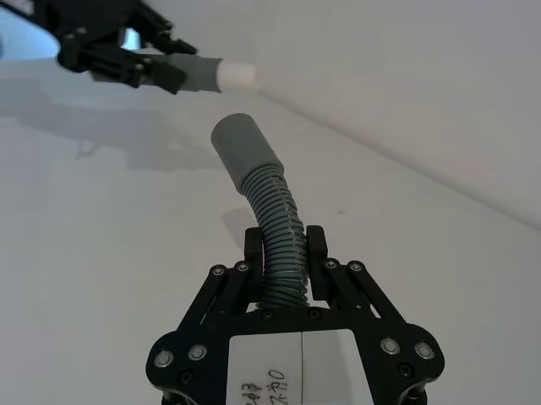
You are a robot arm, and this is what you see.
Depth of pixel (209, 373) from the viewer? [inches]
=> Estimated at 3.9 in.
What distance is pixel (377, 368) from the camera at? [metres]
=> Close to 0.099 m.
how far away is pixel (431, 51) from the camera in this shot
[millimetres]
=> It's 431 mm away.
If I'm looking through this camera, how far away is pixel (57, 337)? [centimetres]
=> 29.1 cm, roughly.
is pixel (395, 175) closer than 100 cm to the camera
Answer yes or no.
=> Yes
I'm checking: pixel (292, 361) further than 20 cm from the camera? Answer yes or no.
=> No
